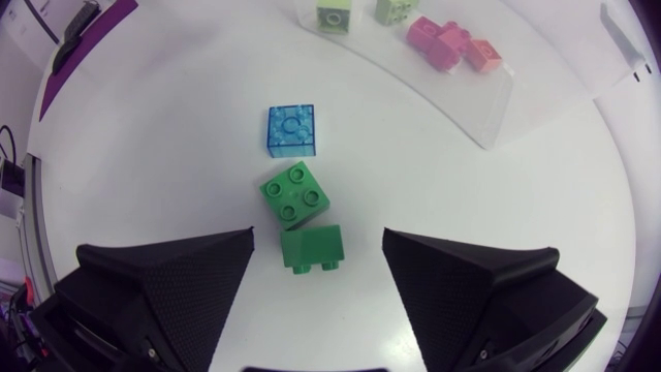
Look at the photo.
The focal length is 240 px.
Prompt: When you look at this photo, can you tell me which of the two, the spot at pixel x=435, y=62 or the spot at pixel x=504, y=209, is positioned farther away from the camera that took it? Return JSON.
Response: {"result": "spot at pixel x=435, y=62"}

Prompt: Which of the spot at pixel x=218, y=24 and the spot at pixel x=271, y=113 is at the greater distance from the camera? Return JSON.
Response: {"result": "spot at pixel x=218, y=24"}

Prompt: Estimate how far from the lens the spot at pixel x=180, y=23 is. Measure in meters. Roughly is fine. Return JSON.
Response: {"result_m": 0.23}

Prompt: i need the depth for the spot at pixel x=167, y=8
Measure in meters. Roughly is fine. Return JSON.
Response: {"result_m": 0.25}

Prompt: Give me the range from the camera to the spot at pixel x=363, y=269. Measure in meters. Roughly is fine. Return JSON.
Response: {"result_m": 0.14}

